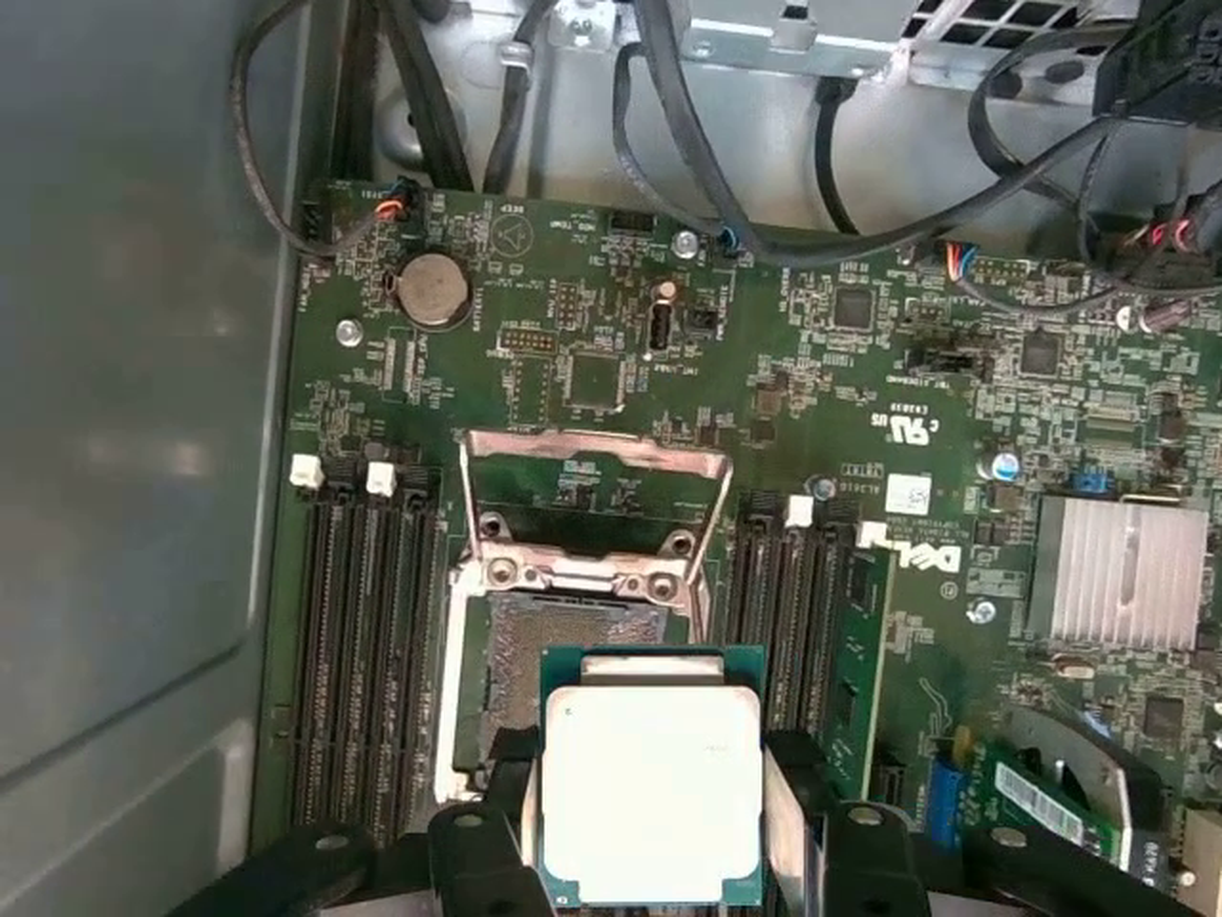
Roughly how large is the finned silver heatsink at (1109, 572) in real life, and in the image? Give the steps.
Real span: about 4.7 cm
Edge pixels: (1035, 565), (1201, 582)
Span in pixels = sqrt((1201 - 1035)^2 + (582 - 565)^2) = 167 px
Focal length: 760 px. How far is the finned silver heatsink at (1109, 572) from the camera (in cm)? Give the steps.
Depth = focal length * real span / span in pixels = 760 * 4.7 / 167 = 21.4 cm
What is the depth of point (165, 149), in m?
0.154
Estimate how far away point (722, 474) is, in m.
0.222
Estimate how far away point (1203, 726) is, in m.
0.235
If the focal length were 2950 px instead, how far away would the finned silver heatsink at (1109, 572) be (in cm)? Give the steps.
Depth = focal length * real span / span in pixels = 2950 * 4.7 / 167 = 83.0 cm
